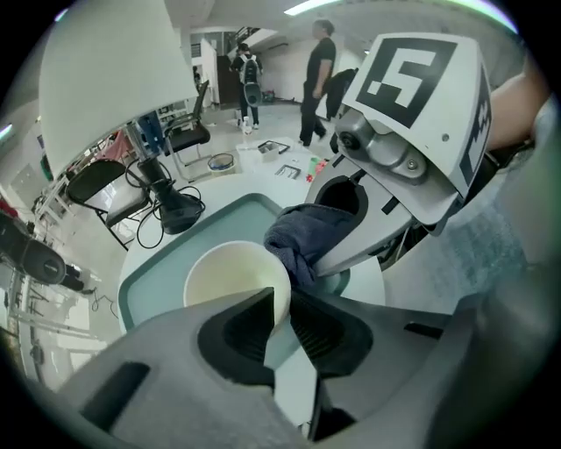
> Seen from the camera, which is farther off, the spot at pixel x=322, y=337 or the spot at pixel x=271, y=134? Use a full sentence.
Of the spot at pixel x=322, y=337 and the spot at pixel x=271, y=134, the more distant from the viewpoint is the spot at pixel x=271, y=134.
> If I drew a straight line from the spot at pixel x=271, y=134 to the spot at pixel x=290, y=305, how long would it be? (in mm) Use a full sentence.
The distance of the spot at pixel x=271, y=134 from the spot at pixel x=290, y=305 is about 2707 mm.
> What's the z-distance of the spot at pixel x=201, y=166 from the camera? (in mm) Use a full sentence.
From where the picture was taken, the spot at pixel x=201, y=166 is about 1472 mm away.
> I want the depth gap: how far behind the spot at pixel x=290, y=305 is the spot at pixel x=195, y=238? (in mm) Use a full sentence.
The spot at pixel x=195, y=238 is more remote from the camera than the spot at pixel x=290, y=305 by 114 mm.
